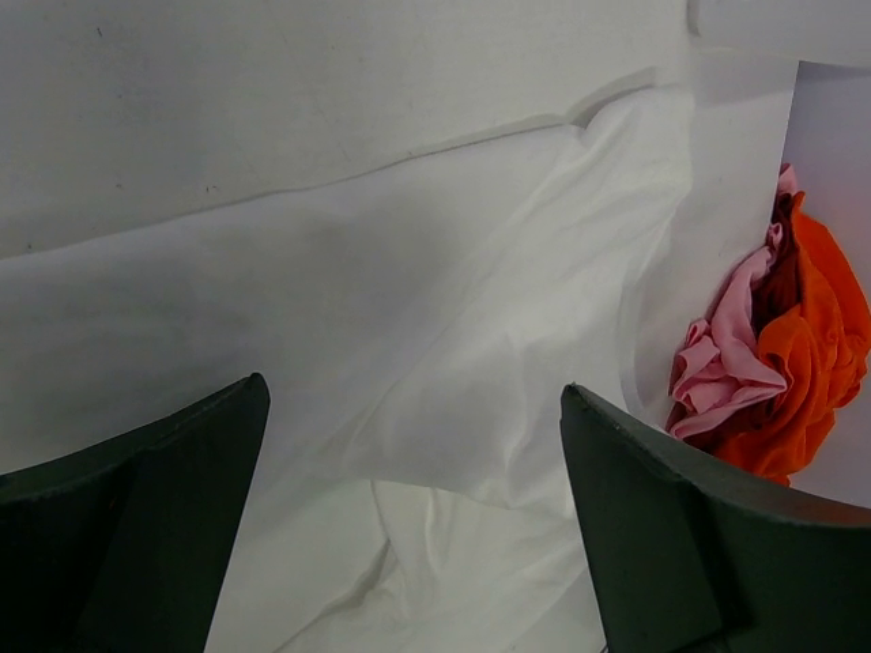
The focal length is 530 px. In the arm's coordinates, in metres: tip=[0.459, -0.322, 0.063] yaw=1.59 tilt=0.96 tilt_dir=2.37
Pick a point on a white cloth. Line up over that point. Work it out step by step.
White cloth: at (415, 305)
Going straight down, the gripper lands at: (329, 359)
Offset right in the image ≈ 0.037 m
Offset up in the image ≈ 0.013 m
Image right, in the arm's axes = (cos(yaw), sin(yaw)) = (cos(1.59), sin(1.59)) = (-0.019, 1.000)
Image up, in the arm's axes = (-sin(yaw), cos(yaw)) = (-1.000, -0.019)
Move = offset right × image right + offset up × image up = 0.037 × (-0.019, 1.000) + 0.013 × (-1.000, -0.019) = (-0.014, 0.037) m
New position = tip + move = (0.459, -0.322) + (-0.014, 0.037) = (0.445, -0.285) m
Distance to move = √((-0.014)² + 0.037²) = 0.040 m
Lined up to begin with (within 0.02 m)? 0.040 ≥ 0.02, so no
